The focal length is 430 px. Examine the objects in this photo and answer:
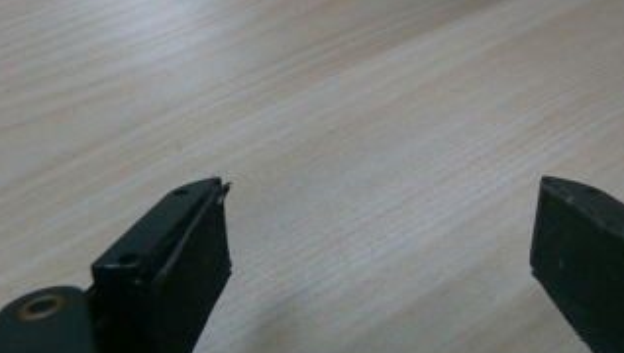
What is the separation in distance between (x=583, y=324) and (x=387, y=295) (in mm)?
51

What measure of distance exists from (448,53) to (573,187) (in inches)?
3.82

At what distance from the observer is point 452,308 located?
4.44 inches

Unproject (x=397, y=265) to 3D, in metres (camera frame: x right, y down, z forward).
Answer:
(0.025, 0.026, 0.121)

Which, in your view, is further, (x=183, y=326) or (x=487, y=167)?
(x=487, y=167)

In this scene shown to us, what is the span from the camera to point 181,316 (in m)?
0.075

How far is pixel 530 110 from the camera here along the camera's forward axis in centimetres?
14.7

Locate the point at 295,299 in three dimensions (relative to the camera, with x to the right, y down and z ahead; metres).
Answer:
(-0.004, 0.034, 0.118)

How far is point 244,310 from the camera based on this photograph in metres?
0.118

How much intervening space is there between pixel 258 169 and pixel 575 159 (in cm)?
10.6

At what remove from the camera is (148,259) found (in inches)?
2.62

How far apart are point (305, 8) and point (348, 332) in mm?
137

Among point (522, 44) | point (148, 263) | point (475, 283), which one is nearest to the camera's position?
point (148, 263)

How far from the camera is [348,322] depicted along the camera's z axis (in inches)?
4.47

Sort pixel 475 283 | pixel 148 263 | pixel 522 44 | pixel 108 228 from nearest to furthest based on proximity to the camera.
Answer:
1. pixel 148 263
2. pixel 475 283
3. pixel 108 228
4. pixel 522 44

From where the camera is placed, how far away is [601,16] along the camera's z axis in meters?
0.171

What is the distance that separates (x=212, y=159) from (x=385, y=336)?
7.9 cm

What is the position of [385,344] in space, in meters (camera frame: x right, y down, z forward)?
(0.019, 0.044, 0.110)

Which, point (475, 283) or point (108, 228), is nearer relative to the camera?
point (475, 283)

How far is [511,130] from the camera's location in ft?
0.469

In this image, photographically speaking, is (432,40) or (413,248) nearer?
(413,248)

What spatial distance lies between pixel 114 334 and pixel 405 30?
154mm

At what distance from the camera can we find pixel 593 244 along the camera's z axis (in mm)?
71
